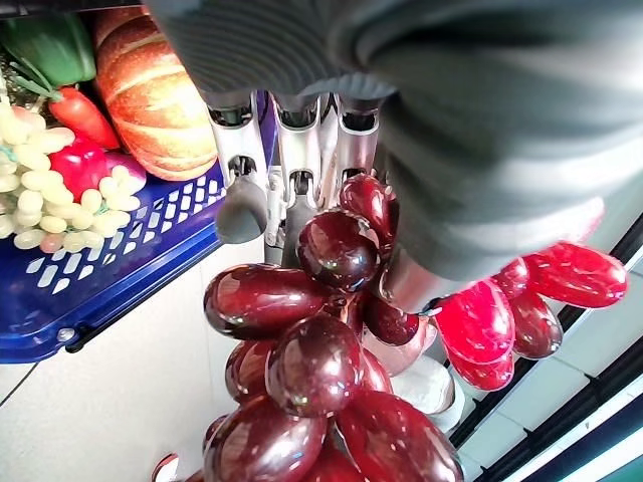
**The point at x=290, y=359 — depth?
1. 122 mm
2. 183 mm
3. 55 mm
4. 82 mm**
4.

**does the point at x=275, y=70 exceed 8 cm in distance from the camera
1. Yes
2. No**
2.

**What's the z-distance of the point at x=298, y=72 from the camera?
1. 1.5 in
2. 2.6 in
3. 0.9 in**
2.

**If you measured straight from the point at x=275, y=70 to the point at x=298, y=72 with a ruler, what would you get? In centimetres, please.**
0.5 cm

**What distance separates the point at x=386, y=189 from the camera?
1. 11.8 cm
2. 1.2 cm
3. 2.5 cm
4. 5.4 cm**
1.

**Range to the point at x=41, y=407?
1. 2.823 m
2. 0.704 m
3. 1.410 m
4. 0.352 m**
2.

